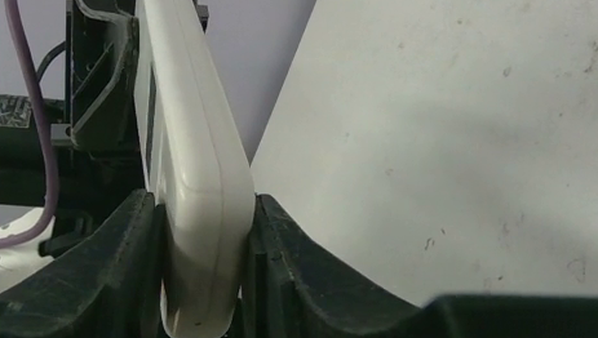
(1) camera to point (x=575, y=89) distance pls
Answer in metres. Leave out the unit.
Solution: 0.351
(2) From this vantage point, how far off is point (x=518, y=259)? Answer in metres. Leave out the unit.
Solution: 0.352
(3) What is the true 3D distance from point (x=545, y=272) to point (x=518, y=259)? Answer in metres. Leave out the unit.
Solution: 0.020
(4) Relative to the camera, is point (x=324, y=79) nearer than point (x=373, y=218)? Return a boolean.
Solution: False
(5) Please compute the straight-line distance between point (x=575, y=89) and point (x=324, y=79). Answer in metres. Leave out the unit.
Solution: 0.319
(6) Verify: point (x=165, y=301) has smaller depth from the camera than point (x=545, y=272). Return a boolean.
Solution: True
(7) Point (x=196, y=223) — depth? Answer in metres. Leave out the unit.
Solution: 0.112
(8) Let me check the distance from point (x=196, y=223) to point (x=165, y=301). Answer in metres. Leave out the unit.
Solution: 0.027
